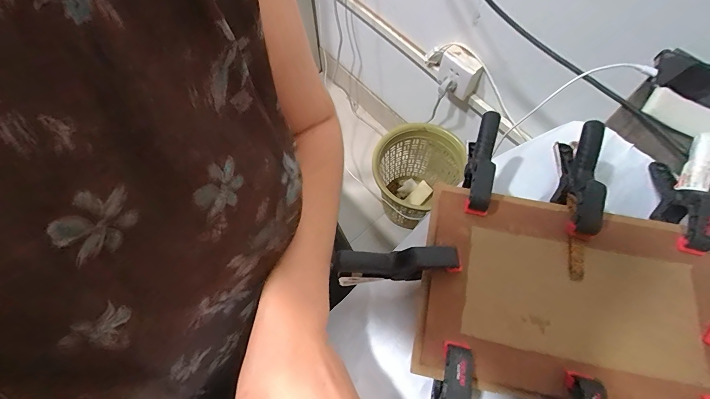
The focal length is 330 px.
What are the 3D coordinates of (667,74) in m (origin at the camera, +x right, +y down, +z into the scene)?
(0.411, -0.164, 0.437)

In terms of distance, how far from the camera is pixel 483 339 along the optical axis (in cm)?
27.2

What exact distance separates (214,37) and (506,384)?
313 millimetres

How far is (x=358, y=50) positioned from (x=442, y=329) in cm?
102.1

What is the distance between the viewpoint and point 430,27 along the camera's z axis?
78.6cm

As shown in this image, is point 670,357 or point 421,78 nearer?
point 670,357

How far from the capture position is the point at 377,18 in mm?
918

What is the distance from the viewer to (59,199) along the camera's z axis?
135 mm

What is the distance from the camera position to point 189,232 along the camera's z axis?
19.4cm

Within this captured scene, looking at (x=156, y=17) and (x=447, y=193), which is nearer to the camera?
(x=156, y=17)

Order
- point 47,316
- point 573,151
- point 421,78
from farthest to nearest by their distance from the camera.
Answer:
point 421,78 > point 573,151 > point 47,316

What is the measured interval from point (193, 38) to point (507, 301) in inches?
11.43

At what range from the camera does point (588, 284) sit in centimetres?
28.9

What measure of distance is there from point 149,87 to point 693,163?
0.427 meters

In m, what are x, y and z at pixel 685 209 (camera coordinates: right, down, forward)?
(0.301, 0.009, 0.303)

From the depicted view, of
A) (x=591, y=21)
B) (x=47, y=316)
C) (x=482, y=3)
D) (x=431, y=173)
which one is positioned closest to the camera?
(x=47, y=316)

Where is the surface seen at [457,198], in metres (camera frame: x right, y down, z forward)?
(0.101, -0.001, 0.325)

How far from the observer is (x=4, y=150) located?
0.116m

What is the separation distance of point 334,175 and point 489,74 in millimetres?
564

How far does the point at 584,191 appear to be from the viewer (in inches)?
11.93

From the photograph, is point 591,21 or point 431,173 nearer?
point 591,21

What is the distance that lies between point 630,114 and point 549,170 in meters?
0.129

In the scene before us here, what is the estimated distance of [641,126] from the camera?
1.280ft
